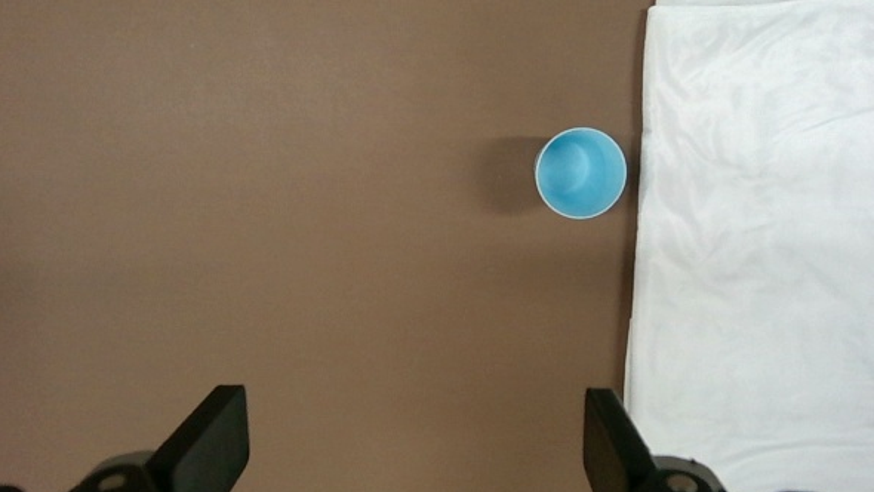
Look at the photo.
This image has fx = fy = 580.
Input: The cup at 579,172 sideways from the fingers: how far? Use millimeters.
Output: right 134 mm
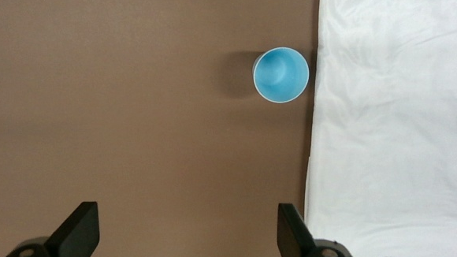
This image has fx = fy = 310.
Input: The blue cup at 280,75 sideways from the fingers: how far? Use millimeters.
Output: right 128 mm
